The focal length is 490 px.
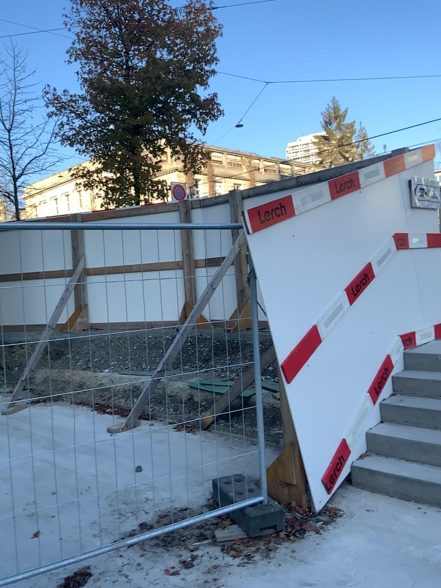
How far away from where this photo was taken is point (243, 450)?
466 centimetres

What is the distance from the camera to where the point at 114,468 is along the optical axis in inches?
173

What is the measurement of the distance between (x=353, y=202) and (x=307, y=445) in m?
2.01

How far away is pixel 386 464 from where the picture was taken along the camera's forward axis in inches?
142

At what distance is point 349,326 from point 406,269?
117 cm

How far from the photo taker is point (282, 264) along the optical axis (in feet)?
10.9

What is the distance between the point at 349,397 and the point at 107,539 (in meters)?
2.08

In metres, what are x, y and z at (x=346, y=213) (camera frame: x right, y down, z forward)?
(1.05, -0.61, 4.03)

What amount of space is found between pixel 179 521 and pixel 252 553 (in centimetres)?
47

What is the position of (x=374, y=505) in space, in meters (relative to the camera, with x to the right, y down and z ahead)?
(1.08, 1.51, 3.40)

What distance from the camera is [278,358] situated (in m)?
3.19

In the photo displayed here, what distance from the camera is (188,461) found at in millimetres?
4434

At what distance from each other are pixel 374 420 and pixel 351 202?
5.99 feet

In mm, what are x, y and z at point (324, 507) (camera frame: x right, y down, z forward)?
(712, 1500, 3334)

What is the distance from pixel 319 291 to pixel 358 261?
0.70 meters

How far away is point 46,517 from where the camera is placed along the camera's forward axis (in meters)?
3.53

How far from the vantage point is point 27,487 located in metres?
4.02

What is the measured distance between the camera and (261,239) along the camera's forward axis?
3.14 m
